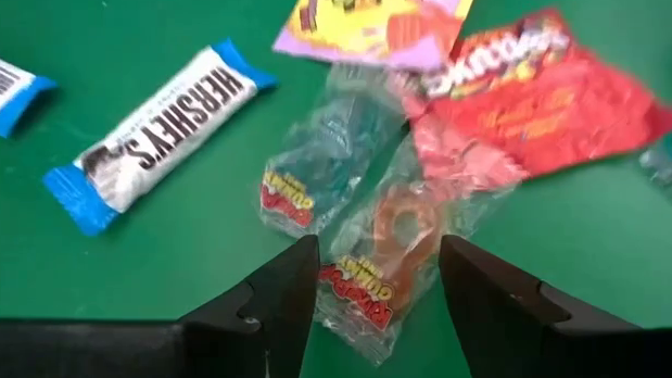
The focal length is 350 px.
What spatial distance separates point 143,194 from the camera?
137 mm

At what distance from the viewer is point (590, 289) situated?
106mm

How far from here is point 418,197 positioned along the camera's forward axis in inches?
4.68

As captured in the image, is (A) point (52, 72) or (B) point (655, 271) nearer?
(B) point (655, 271)

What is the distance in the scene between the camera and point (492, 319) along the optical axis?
0.073 meters

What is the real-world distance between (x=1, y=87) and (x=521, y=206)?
227mm

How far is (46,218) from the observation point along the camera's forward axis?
0.451 feet

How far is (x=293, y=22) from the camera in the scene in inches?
6.44

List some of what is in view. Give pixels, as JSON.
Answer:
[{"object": "clear gummy-ring packet", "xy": [388, 225]}]

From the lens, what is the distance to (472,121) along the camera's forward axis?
126mm

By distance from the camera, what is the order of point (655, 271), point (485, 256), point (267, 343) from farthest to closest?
point (655, 271) > point (485, 256) > point (267, 343)

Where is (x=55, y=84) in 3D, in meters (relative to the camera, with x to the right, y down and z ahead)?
(-0.132, -0.050, 0.164)

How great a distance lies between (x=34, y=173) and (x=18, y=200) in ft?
0.041

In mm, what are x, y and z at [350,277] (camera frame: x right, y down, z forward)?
(4, 27, 109)

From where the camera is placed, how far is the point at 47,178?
13.0cm

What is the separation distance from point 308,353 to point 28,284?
0.351ft

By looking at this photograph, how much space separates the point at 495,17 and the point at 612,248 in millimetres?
108

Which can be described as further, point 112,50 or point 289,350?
point 112,50
